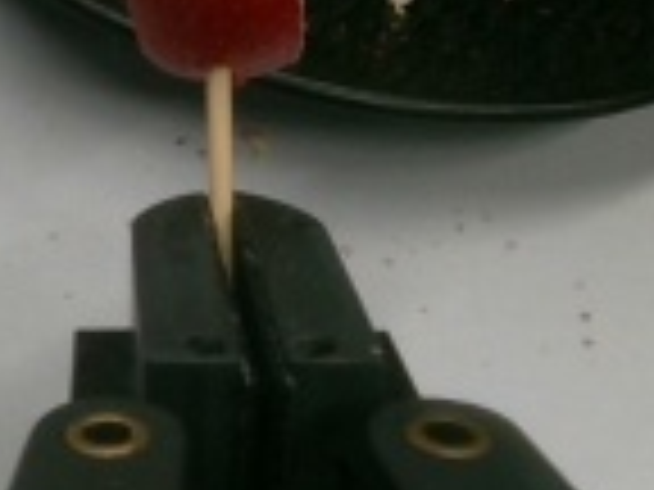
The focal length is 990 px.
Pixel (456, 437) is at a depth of 7.5 cm.
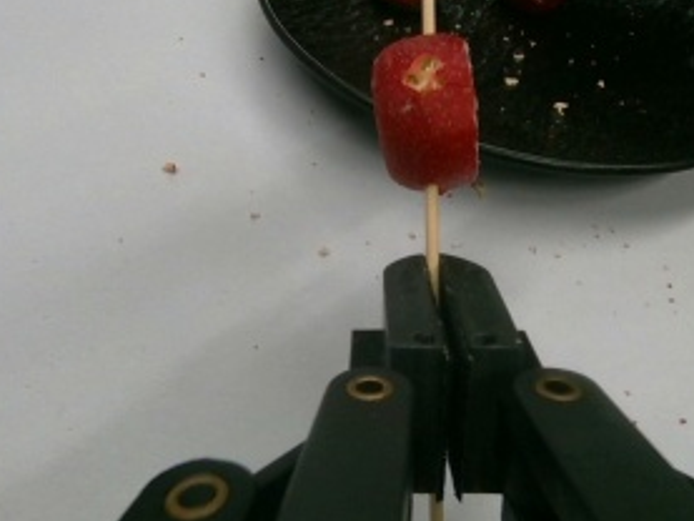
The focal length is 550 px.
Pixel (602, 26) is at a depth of 22.4 cm.
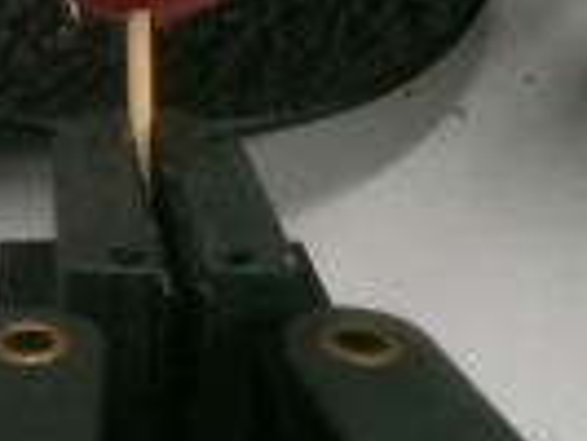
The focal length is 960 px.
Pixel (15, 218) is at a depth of 15.8 cm.
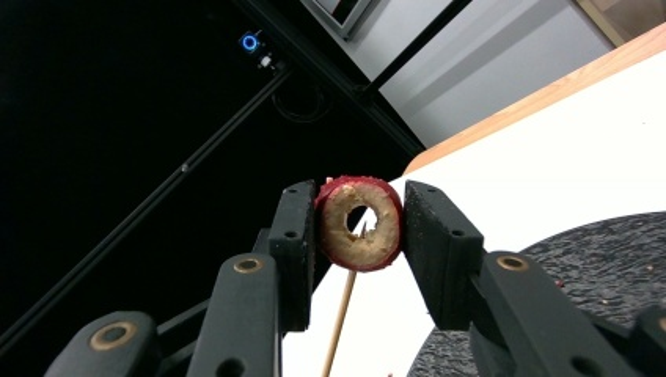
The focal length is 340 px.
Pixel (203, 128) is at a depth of 133.0 cm.
